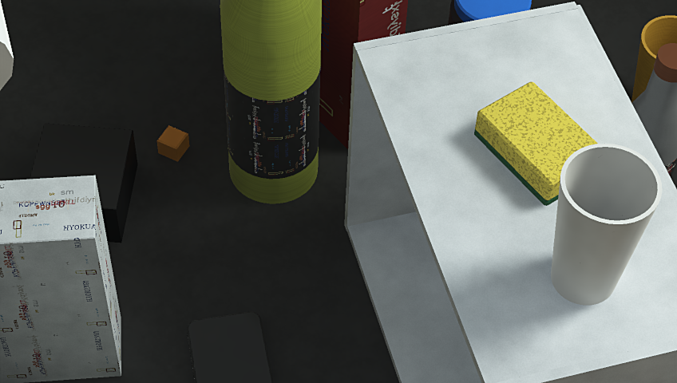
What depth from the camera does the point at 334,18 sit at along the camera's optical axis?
1.324 m

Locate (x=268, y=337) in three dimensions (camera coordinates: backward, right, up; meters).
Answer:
(-1.312, -0.064, -0.133)

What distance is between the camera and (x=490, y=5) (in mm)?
1382

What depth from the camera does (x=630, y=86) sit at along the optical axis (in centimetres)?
150.6

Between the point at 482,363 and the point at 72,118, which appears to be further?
the point at 72,118

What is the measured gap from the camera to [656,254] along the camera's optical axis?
106.5 centimetres

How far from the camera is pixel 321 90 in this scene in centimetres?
142.5

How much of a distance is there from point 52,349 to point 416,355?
322 mm

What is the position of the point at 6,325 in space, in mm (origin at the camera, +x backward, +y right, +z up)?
(-1198, -276, -111)

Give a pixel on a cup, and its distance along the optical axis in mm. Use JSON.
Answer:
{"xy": [591, 238], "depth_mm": 960}

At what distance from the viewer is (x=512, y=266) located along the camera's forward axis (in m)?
1.056

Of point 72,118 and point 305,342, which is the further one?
point 72,118

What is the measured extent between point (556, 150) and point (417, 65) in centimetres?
15.1

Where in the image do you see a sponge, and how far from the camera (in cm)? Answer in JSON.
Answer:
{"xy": [531, 138], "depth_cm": 109.2}

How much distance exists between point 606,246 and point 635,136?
19.5 cm

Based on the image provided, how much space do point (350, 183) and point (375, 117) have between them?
92 mm

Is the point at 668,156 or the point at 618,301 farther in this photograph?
the point at 668,156

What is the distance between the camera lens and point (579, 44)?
119.0 centimetres

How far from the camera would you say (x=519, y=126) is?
109.8 centimetres
